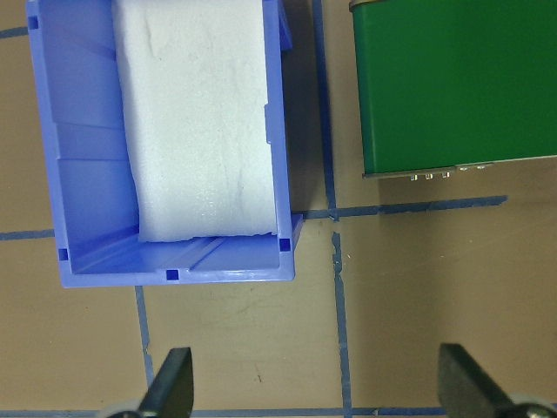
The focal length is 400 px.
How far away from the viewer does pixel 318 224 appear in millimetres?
452

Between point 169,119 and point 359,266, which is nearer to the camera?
point 169,119

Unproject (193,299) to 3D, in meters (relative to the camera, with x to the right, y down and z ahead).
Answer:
(-0.104, 0.105, 0.480)

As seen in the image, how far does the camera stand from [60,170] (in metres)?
0.337

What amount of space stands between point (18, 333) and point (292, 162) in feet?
1.356

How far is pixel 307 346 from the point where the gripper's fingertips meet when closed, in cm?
32.8

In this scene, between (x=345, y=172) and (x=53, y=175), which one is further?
(x=345, y=172)

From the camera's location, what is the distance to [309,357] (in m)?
0.473

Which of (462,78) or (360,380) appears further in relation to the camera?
(360,380)

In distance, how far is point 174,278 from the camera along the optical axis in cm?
33.2

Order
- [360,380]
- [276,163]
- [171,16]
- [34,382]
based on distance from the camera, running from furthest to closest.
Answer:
1. [34,382]
2. [360,380]
3. [171,16]
4. [276,163]

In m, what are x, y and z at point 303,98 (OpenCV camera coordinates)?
(0.024, -0.121, 0.437)

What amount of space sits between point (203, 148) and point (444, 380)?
1.115ft

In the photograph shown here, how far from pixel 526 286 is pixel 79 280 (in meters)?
0.448

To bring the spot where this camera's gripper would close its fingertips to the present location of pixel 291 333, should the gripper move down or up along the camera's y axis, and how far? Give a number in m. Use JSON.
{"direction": "down", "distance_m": 0.086}

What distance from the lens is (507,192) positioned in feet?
1.397

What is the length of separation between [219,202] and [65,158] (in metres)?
0.150

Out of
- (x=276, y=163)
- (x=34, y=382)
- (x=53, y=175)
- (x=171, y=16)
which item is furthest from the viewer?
(x=34, y=382)

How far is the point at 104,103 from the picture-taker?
402 mm

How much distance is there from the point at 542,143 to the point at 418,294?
0.197 m

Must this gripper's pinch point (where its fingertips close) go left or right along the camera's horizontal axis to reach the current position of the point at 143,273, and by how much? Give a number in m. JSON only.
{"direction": "left", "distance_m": 0.127}

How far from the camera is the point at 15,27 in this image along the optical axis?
0.466 meters

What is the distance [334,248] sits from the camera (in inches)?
17.87

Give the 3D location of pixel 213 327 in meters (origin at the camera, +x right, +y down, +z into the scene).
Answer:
(-0.080, 0.140, 0.482)

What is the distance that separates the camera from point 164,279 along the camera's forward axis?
1.094 feet

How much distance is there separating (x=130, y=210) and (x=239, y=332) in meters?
0.189

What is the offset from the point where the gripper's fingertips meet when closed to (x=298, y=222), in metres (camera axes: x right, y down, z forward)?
(0.005, -0.045, 0.261)
